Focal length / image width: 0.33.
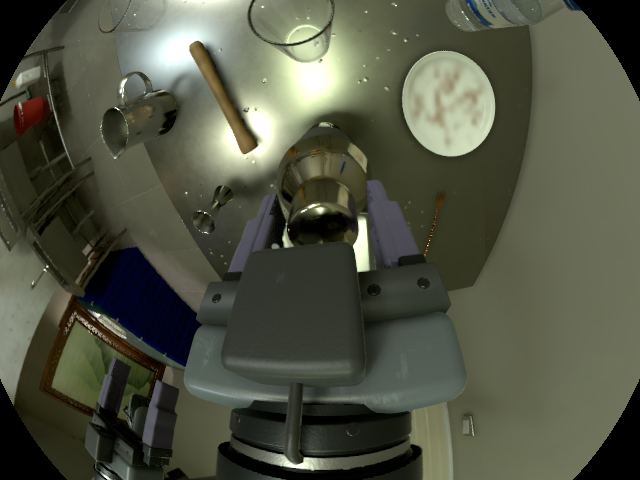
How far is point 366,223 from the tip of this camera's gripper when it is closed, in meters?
0.250

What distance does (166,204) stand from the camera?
1241 millimetres

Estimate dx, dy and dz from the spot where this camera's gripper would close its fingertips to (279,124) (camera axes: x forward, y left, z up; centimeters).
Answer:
(12.1, 6.3, 14.3)

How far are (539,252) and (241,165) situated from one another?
0.598 m

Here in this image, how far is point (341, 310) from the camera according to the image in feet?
0.137

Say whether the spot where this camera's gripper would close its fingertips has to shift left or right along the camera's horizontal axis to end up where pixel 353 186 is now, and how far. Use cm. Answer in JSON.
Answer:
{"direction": "right", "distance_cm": 2.1}

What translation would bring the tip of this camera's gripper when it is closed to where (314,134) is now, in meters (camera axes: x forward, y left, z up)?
(0.013, 0.008, 0.064)

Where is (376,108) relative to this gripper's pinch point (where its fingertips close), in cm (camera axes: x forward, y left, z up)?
(10.0, -7.9, 16.2)

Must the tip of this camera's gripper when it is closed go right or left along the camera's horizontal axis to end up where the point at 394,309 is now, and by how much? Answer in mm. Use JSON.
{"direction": "right", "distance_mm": 21}

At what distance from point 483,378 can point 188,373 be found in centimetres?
76.4

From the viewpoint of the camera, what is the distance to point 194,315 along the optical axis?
2.255 meters

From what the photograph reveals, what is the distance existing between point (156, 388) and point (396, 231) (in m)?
0.247

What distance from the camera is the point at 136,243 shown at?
152.8 cm

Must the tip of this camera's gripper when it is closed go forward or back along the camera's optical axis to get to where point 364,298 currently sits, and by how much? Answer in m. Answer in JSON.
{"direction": "back", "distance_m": 0.089}

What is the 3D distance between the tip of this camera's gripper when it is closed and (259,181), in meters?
0.226

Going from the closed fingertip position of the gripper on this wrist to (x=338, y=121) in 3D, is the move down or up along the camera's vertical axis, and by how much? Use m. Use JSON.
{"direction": "up", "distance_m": 0.144}

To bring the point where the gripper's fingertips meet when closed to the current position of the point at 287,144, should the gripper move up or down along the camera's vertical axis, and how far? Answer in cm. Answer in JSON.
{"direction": "up", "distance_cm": 11.9}

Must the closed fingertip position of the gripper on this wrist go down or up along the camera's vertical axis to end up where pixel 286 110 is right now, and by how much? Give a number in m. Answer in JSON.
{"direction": "up", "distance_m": 0.159}

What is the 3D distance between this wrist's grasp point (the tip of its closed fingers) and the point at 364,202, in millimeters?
36

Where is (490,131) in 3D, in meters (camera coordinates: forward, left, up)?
(0.247, -0.298, 0.190)
